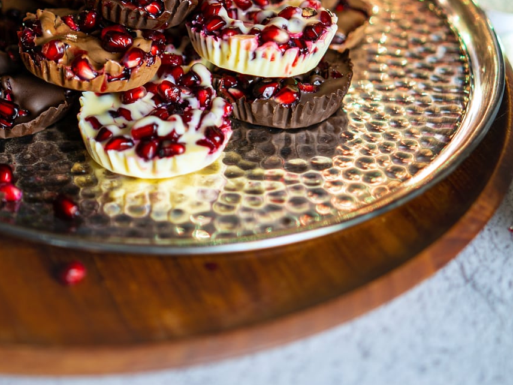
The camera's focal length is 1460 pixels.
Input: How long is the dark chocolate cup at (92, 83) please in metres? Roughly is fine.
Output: 0.04
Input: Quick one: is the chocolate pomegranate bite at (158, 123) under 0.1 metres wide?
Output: yes
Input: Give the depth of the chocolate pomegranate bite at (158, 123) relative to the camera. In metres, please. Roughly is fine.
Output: 0.48
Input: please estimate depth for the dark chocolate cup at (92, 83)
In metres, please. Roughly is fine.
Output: 0.49
